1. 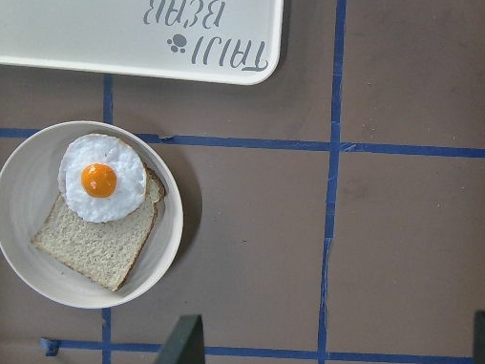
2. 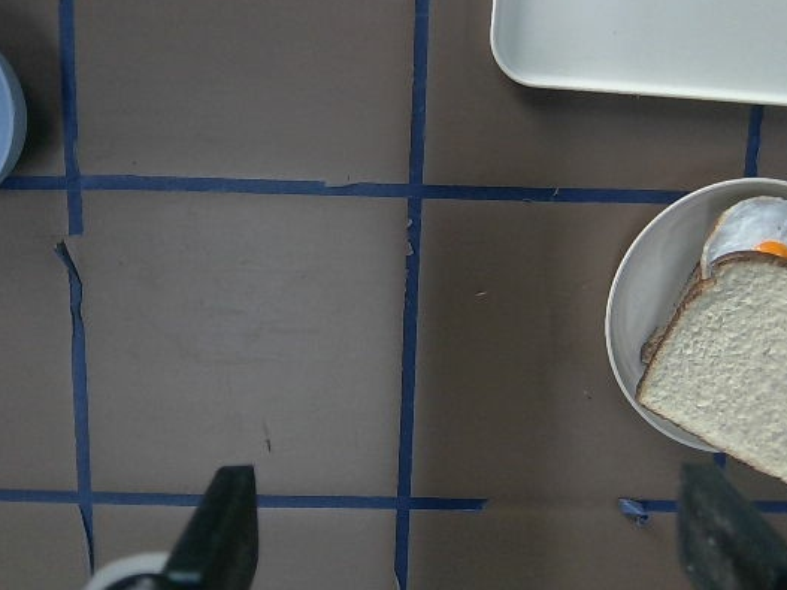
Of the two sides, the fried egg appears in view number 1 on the left.
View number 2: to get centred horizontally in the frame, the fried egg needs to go left.
